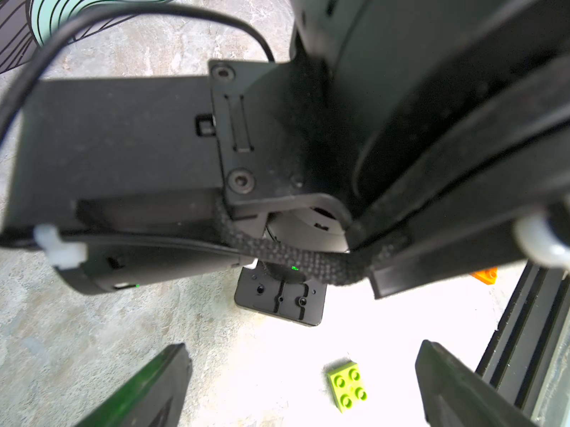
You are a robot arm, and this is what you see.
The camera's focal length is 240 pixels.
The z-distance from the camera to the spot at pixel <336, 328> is 10.4 in.
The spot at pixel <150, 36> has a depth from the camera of 16.5 in.
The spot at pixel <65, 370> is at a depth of 9.7 in.
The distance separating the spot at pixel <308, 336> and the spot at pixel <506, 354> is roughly 9.0 in.
